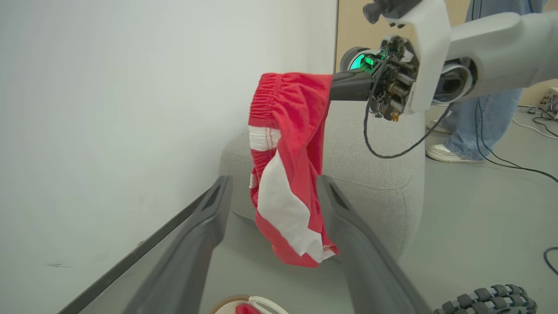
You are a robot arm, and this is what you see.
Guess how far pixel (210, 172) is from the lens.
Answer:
958 mm
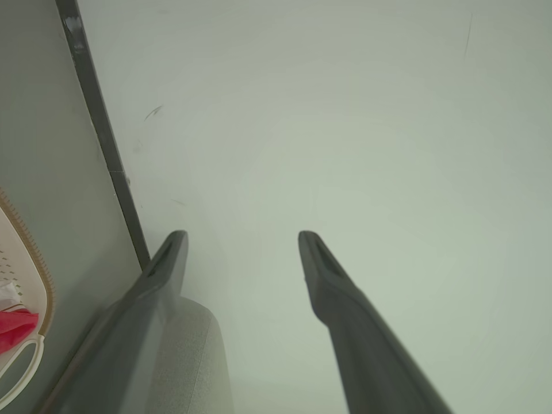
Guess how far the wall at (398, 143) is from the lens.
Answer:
727 mm
